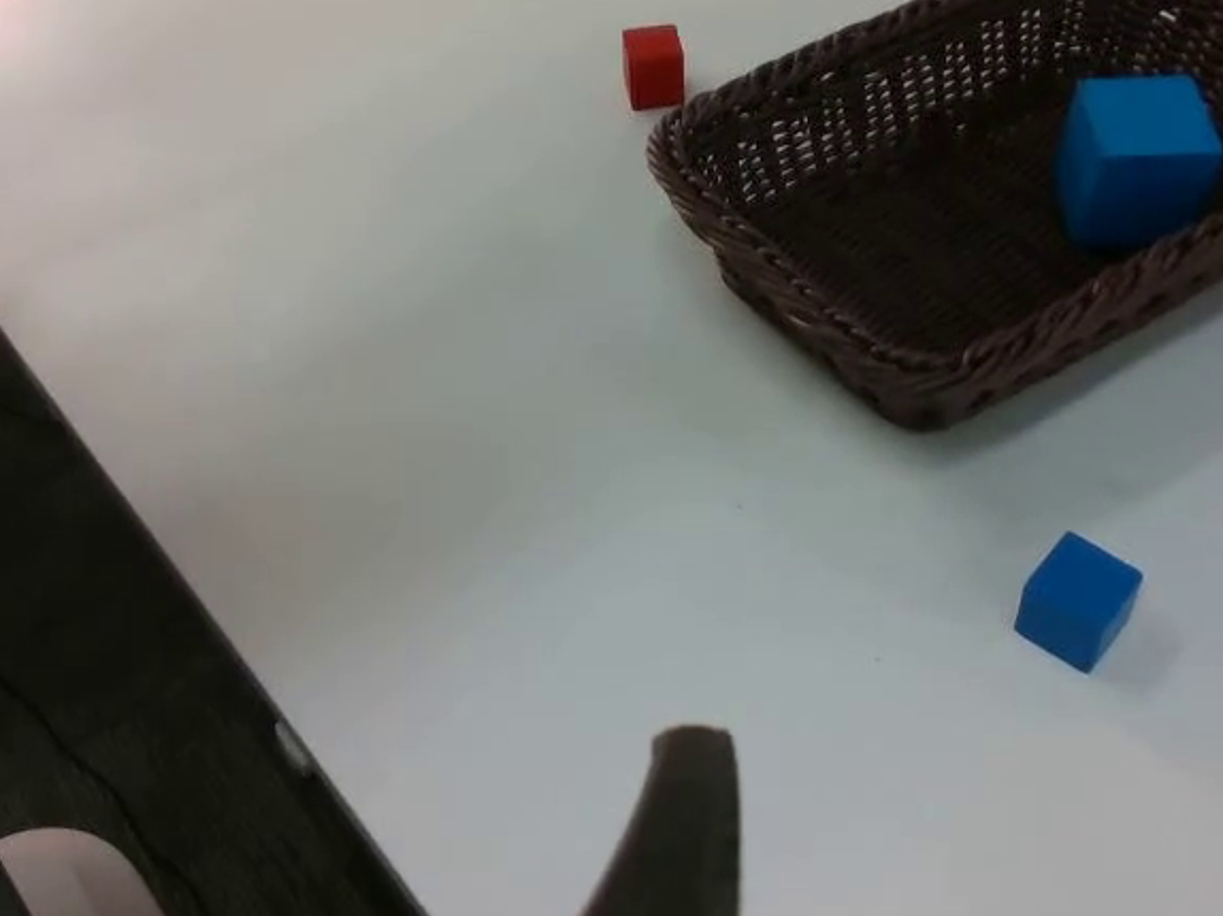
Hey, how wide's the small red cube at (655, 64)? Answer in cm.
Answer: 2.9cm.
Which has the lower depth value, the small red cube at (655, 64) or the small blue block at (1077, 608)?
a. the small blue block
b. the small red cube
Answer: a
